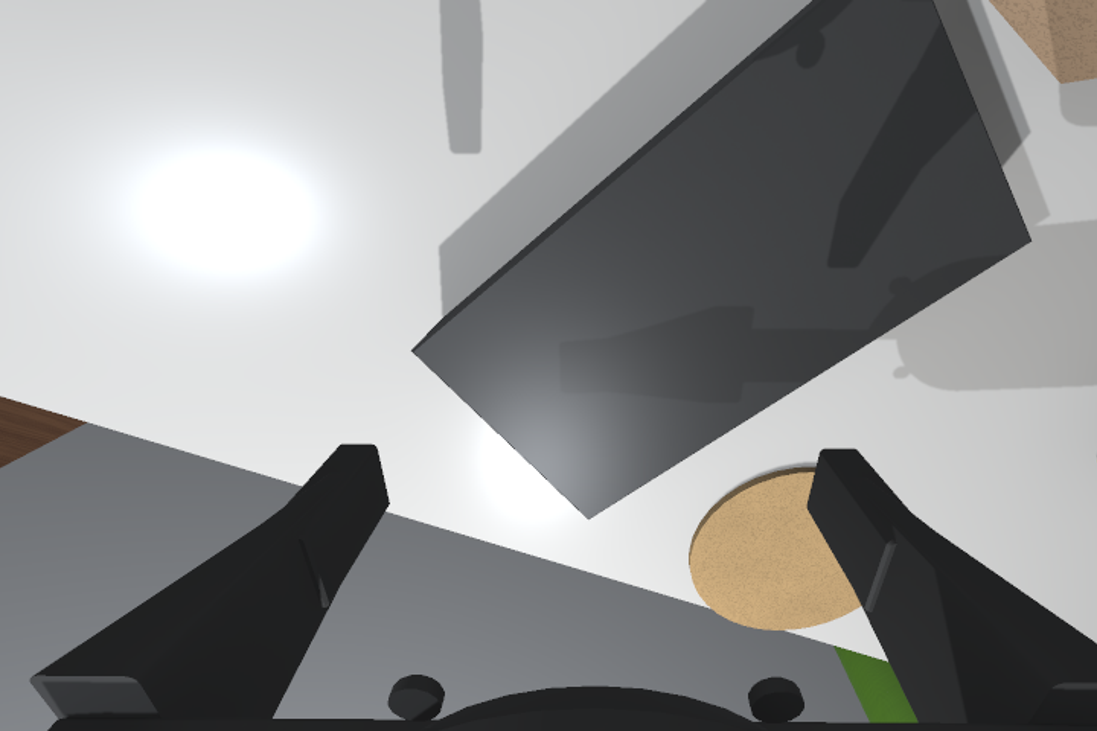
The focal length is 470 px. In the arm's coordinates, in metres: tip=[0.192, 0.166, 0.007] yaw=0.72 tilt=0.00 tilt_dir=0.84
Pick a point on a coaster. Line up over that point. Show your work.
Coaster: at (768, 558)
Spot straight below the gripper: (599, 379)
Error right in the picture ≈ 0.084 m
Error up in the picture ≈ -0.111 m
Picture right, in the arm's axes = (cos(yaw), sin(yaw)) = (cos(0.72), sin(0.72)) = (0.752, 0.659)
Picture up, in the arm's axes = (-sin(yaw), cos(yaw)) = (-0.659, 0.752)
Move = error right × picture right + error up × picture up = 0.084 × (0.752, 0.659) + (-0.111) × (-0.659, 0.752) = (0.136, -0.028) m
New position = tip + move = (0.192, 0.166) + (0.136, -0.028) = (0.328, 0.138) m
Distance to move = √(0.136² + (-0.028)²) = 0.139 m
Lined up to begin with (within 0.02 m)? 0.139 ≥ 0.02, so no
